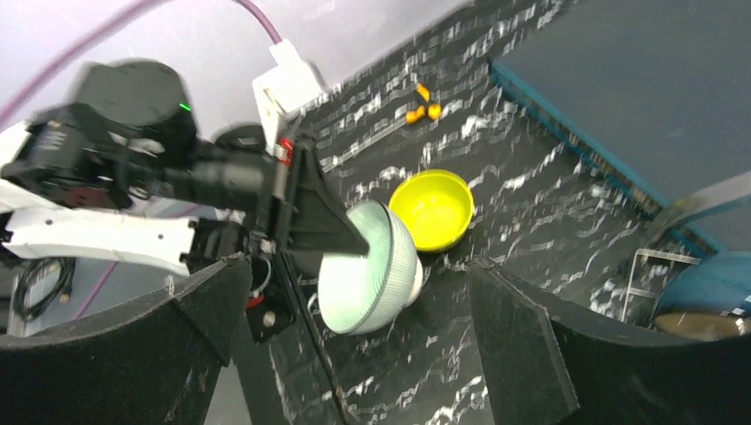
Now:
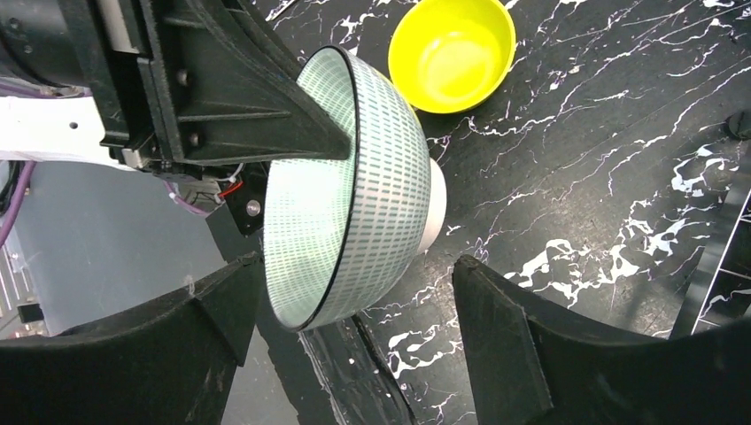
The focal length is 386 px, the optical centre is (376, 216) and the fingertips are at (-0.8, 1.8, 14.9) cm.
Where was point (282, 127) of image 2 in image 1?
[335, 238]
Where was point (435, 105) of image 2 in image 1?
[421, 243]
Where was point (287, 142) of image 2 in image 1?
[335, 246]
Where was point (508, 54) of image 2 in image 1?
[468, 214]
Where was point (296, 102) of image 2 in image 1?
[347, 225]
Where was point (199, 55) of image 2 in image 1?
[305, 201]
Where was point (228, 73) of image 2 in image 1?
[317, 209]
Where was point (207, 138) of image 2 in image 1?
[296, 241]
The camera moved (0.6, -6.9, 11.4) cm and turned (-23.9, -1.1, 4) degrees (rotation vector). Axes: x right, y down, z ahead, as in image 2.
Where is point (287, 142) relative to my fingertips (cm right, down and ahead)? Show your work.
In image 1: (335, 246)
Lens distortion: small
With the camera's turn undone = (335, 246) rotated by (23.9, 1.1, -4) degrees = (337, 83)
Parallax in y = 83 - 142 = -59 px
Pixels from centre = 83 - 216 = -133 px
Depth = (focal length · move down - pixels from centre · move ahead) / parallax = (386 · (-6.9) - (-133) · 11.4) / (-59) = (-2663.4 - (-1516.2)) / (-59) = -1147.2 / (-59) = 19.4 cm
Right of the camera = (x - centre x) · depth / focal length = (287 - 376) · 19.4 / 386 = -4.5 cm
Down from the camera = (y - centre y) · depth / focal length = (142 - 216) · 19.4 / 386 = -3.7 cm
From the fingertips = (right, down, depth) - fingertips = (-4.5, -3.7, 19.4) - (-0.8, 1.8, 14.9) = (-3.7, -5.5, 4.5) cm
Between the fingers? no
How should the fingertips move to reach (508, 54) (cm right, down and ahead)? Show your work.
In image 1: (468, 214)
Lens distortion: small
With the camera's turn undone = (468, 214) rotated by (23.9, 1.1, -4) degrees = (479, 34)
Parallax in x = 479 - 508 = -29 px
Pixels from centre = 479 - 376 = 103 px
Depth = (focal length · move right - pixels from centre · move ahead) / parallax = (386 · 0.6 - 103 · 11.4) / (-29) = (231.6 - 1174.2) / (-29) = -942.6 / (-29) = 32.5 cm
Right of the camera ≈ 11.3 cm
Down from the camera ≈ -13.8 cm
From the fingertips = (right, down, depth) - fingertips = (11.3, -13.8, 32.5) - (-0.8, 1.8, 14.9) = (12.1, -15.6, 17.6) cm
Between the fingers? no
